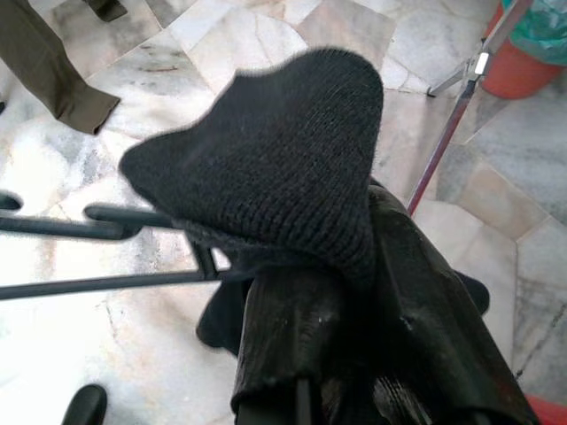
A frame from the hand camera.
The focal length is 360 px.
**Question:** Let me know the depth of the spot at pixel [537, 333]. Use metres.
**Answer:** Approximately 0.77 m.

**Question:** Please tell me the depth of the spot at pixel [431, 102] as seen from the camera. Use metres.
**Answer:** Approximately 0.97 m.

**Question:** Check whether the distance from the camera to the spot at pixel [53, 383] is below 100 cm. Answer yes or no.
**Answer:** Yes.

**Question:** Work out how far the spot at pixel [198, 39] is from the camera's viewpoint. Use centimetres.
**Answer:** Approximately 106 cm.

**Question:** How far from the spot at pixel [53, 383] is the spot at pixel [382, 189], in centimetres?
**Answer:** Approximately 87 cm.

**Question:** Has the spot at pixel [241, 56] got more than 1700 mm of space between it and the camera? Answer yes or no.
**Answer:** No.

